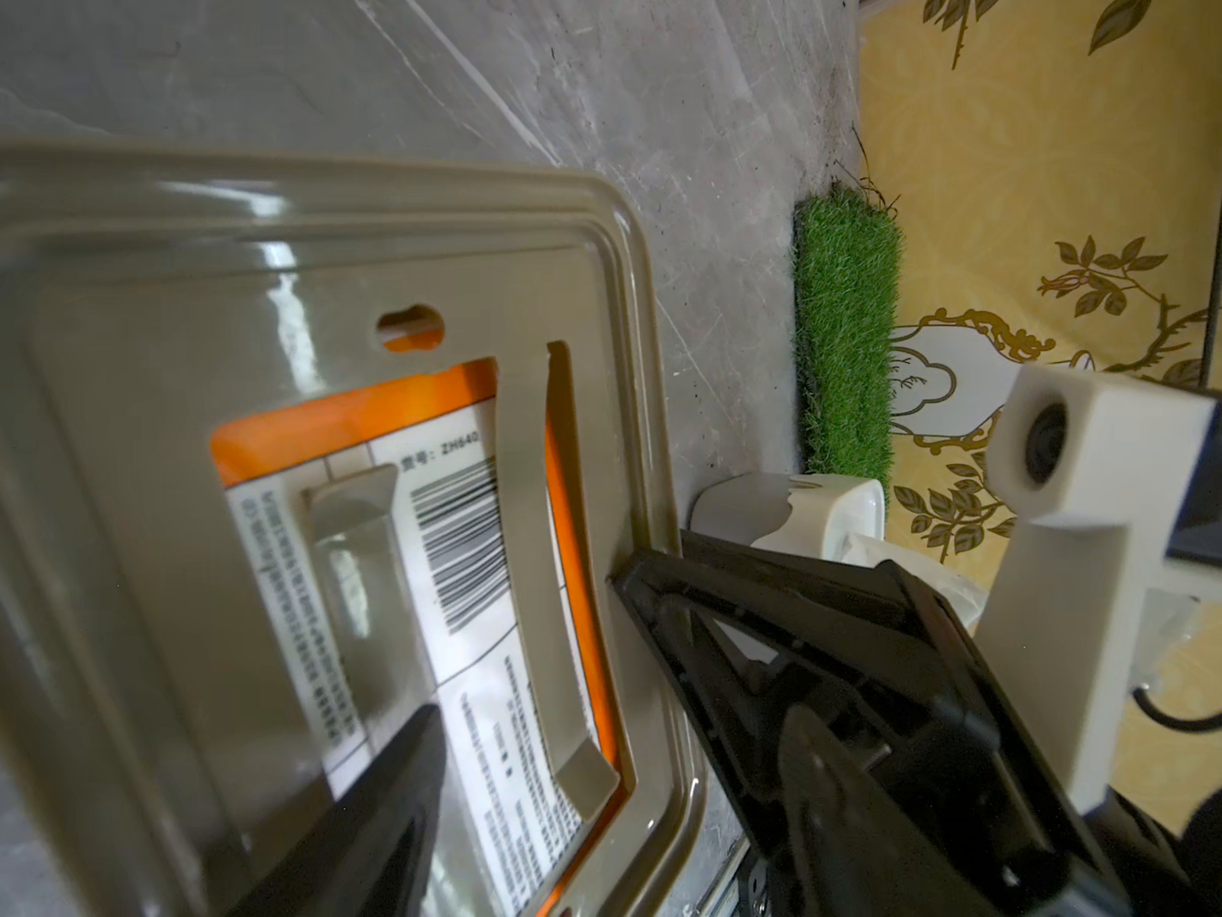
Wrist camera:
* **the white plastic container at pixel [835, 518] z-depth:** 11.4 in
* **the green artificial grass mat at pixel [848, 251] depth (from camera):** 18.8 in
